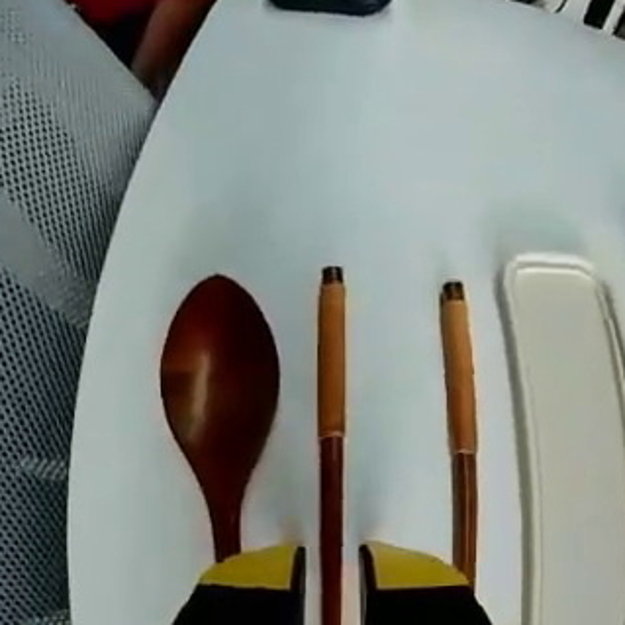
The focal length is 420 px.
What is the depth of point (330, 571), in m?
0.119
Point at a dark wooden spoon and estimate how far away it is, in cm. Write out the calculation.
Position in the image: (220, 363)
Edge pixels: (167, 418), (273, 418)
Span in the image = 273 − 167 = 106 px
True span ≈ 3.5 cm
Distance from the camera = focal length × true span / span in the image = 420 × 3.5 / 106 = 13.9 cm
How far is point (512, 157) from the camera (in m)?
0.177
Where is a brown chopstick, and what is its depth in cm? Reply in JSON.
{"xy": [334, 285], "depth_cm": 14.8}
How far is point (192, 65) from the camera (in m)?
0.207
